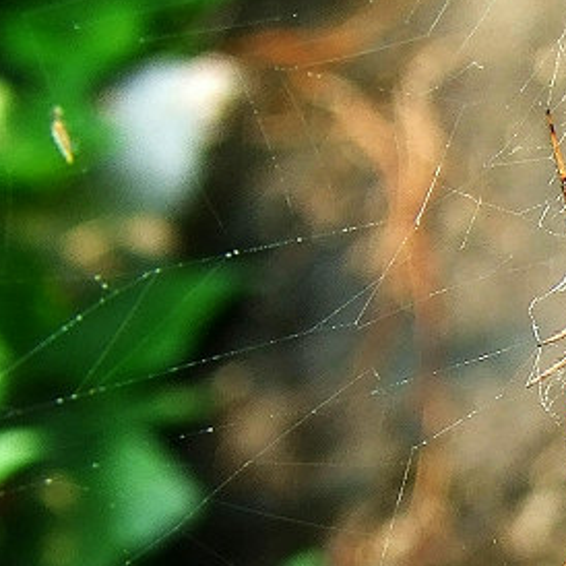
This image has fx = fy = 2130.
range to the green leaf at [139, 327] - 28 cm
